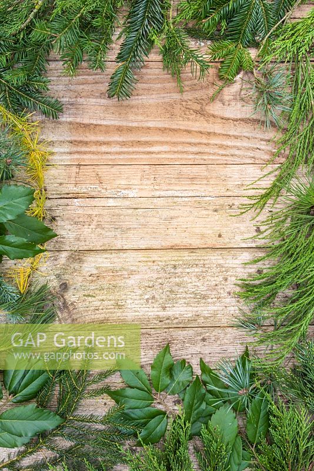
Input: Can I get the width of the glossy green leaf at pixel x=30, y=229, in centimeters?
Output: 4.9 centimeters
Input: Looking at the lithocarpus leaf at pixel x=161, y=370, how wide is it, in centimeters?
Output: 4.1 centimeters
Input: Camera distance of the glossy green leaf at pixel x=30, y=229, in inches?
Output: 42.2 inches
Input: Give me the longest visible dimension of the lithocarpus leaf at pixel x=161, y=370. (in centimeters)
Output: 10.5 centimeters
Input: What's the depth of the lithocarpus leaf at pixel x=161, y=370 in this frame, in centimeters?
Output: 113.6 centimeters
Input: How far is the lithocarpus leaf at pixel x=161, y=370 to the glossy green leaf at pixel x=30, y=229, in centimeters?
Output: 40.4 centimeters
